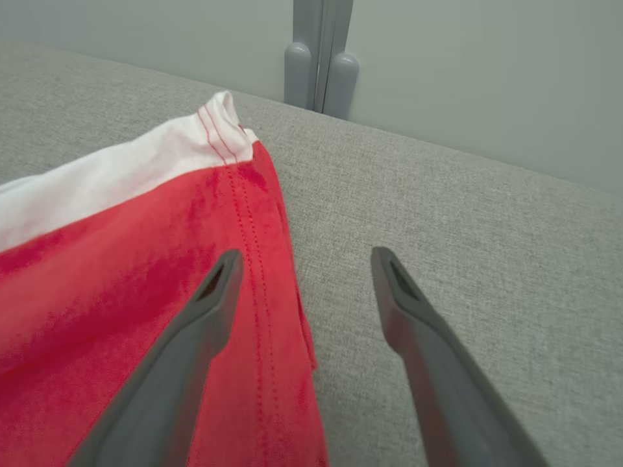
the surface at (296,98) depth (from camera) - 496 mm.
nearer the camera, the surface at (529,28) or the surface at (38,110) - The surface at (38,110).
the surface at (524,85) to the surface at (38,110) straight line - 504 mm.
foreground pick, the surface at (370,76) vs the surface at (361,233) - The surface at (361,233).
the surface at (370,76) ↔ the surface at (361,233) distance - 351 mm.
the surface at (524,85) range from camera - 405 mm.
3D dist the surface at (104,122) to the surface at (296,98) - 345 mm.
lens-to-surface at (104,122) distance - 200 mm.
